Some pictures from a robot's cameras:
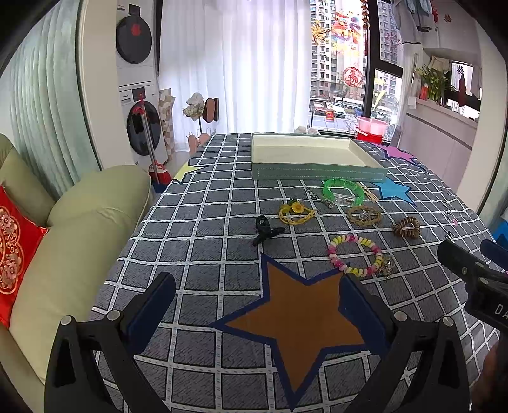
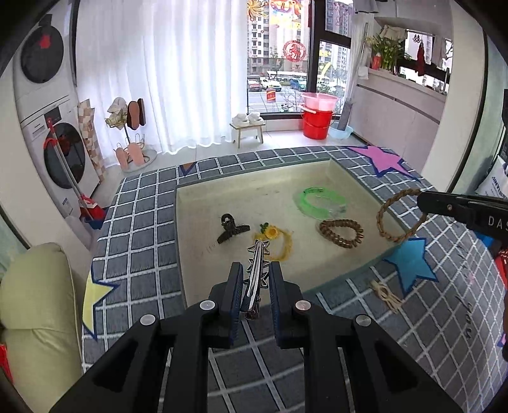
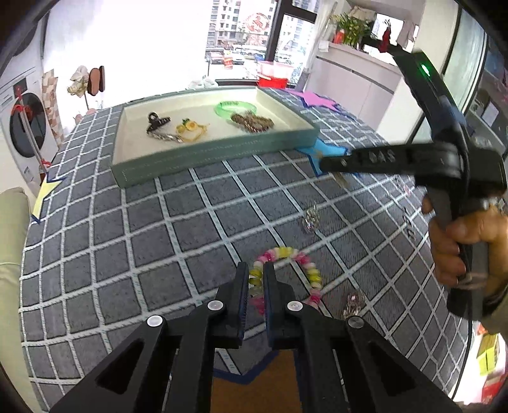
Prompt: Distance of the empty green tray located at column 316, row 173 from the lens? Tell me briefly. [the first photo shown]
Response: The depth is 34.5 centimeters.

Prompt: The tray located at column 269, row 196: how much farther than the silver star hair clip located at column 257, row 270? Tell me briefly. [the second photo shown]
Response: It's 18.1 centimeters deeper.

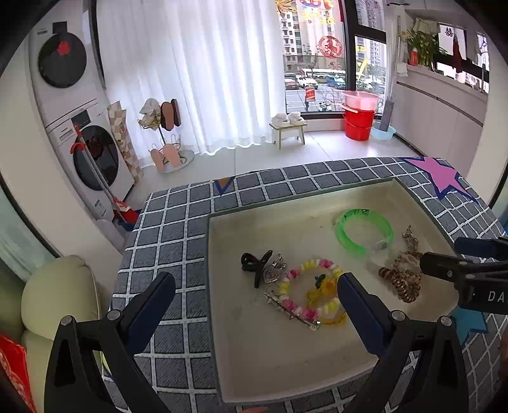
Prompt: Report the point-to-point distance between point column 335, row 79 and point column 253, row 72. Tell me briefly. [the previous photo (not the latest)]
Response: Somewhere around 89.5 centimeters.

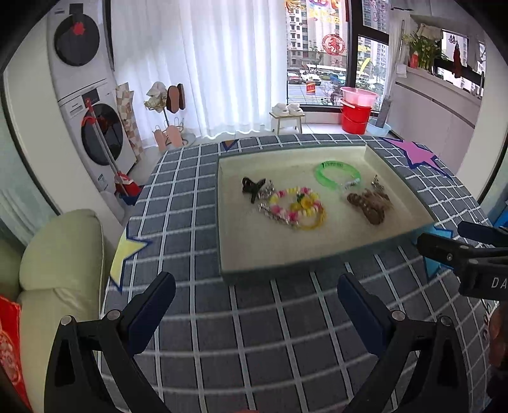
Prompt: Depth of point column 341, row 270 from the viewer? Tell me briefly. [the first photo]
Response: Depth: 19.6 centimeters.

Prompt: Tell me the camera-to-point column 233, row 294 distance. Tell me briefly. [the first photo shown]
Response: Around 18.1 centimeters.

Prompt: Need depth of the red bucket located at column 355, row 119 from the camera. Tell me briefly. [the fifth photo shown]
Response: 153.4 centimeters.

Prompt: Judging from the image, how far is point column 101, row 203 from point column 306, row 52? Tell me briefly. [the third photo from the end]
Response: It's about 244.2 centimeters.

